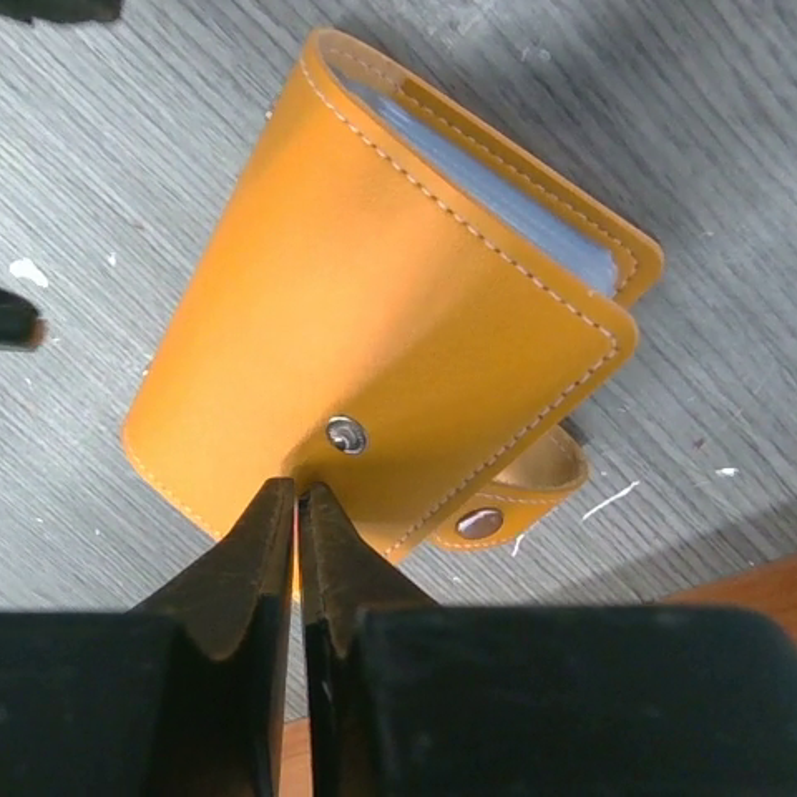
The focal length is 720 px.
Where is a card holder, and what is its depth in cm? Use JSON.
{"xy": [400, 324], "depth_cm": 11.8}
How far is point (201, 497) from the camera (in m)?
0.156
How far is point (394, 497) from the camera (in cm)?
13.4
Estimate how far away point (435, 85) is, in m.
0.128
